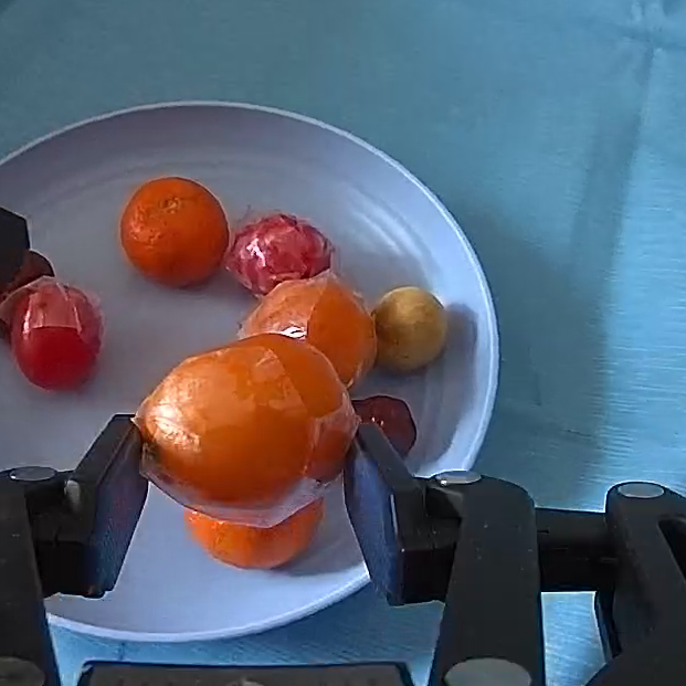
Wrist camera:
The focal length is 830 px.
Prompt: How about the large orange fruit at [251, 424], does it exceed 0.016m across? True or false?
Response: True.

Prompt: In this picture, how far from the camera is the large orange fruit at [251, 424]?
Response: 0.122m.

